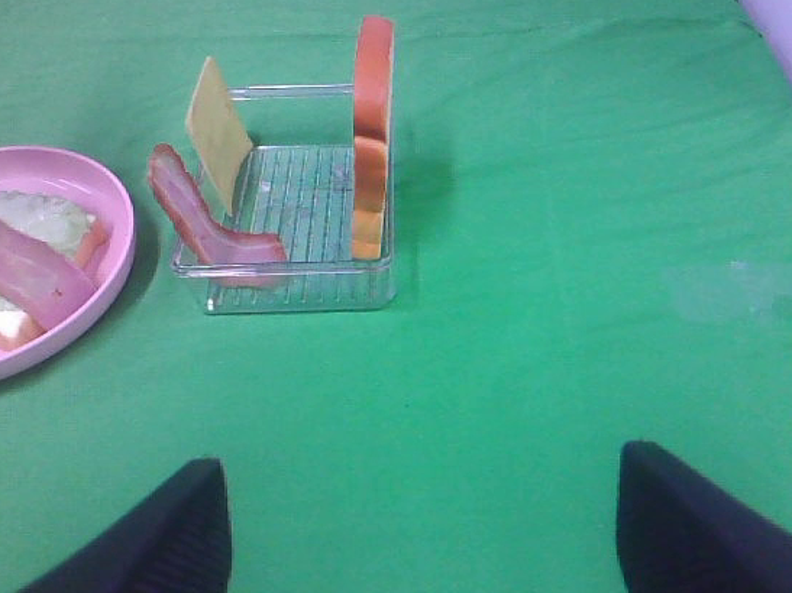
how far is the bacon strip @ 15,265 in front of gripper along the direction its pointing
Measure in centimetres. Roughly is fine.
Around 34 centimetres to go.
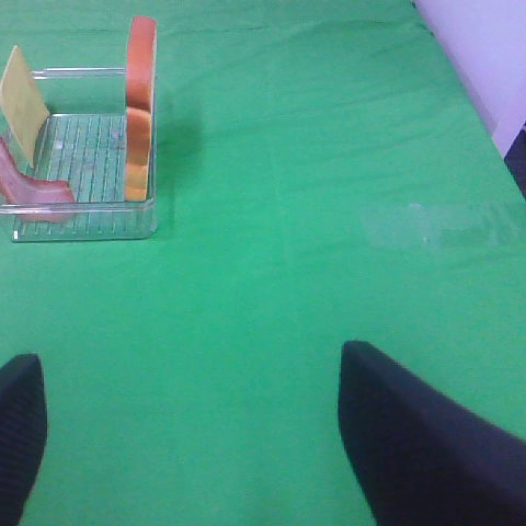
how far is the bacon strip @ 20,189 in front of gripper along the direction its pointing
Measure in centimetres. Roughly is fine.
Around 37 centimetres to go.
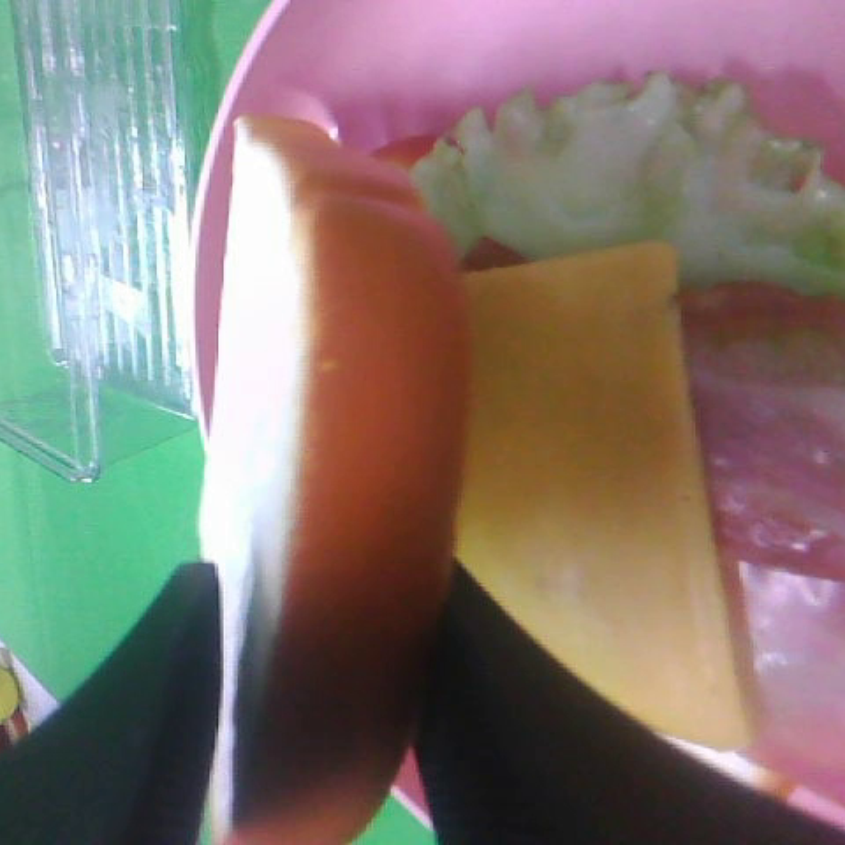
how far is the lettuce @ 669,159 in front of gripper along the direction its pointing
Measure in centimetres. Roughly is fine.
Around 4 centimetres to go.
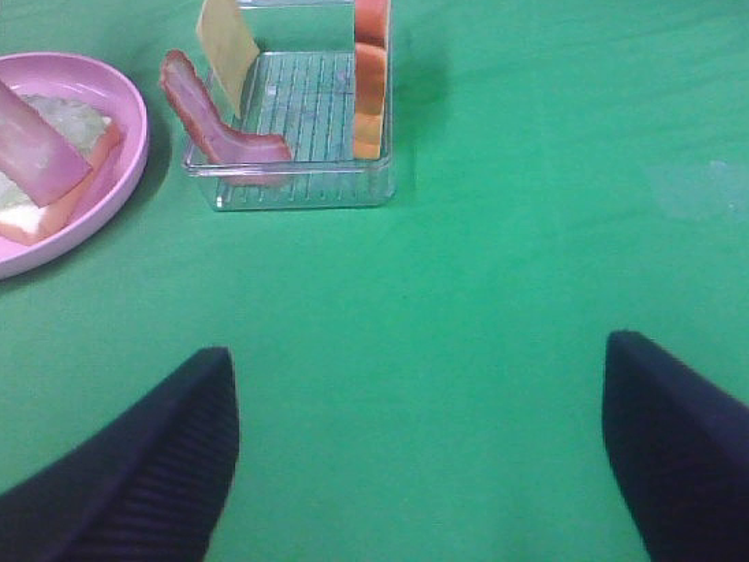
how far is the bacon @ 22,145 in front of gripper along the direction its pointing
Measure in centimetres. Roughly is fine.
Around 33 centimetres to go.
